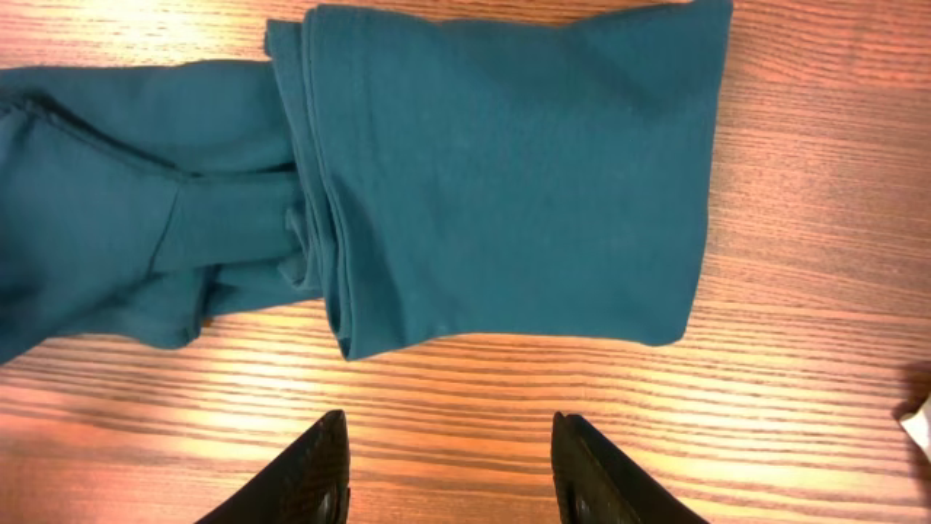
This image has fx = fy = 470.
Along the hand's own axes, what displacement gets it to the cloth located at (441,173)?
Left 0.010 meters; up 0.018 meters; forward 0.141 meters

